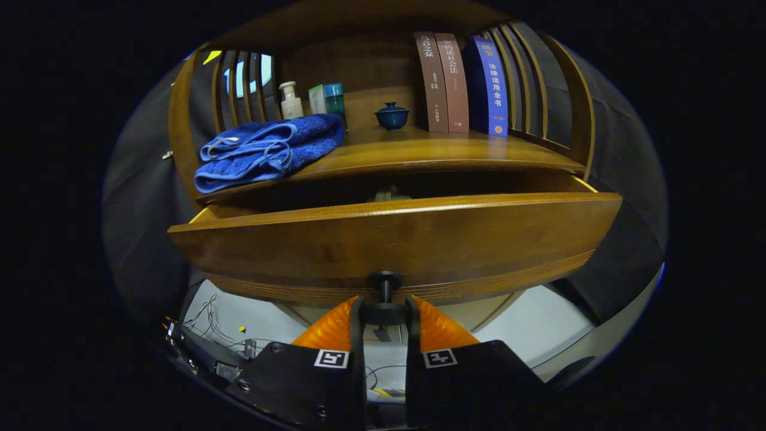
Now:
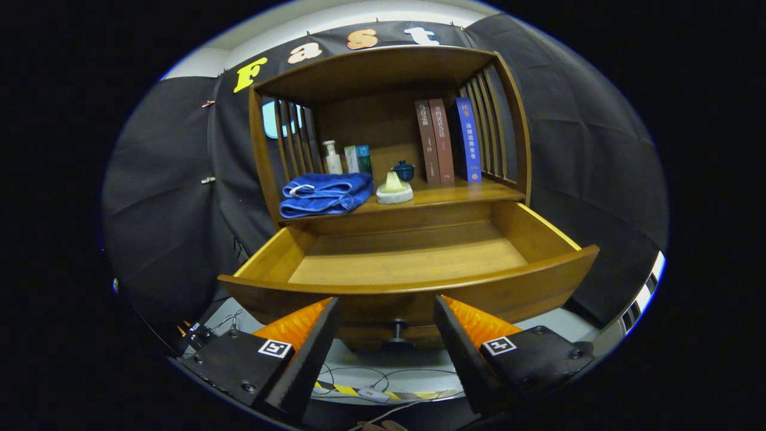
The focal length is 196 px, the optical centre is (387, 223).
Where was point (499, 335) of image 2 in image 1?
on the gripper
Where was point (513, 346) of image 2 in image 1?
on the gripper
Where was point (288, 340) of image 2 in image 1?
on the gripper
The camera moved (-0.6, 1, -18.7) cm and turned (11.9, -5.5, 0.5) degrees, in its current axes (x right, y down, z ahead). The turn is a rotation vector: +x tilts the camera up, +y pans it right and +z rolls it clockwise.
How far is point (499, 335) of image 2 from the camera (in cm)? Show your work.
Same point in image 1: it moves with the camera, so can't triangulate
Depth by eye ~ 7.4 cm
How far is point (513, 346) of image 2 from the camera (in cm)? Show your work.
Same point in image 1: it moves with the camera, so can't triangulate
Depth by eye ~ 5.5 cm
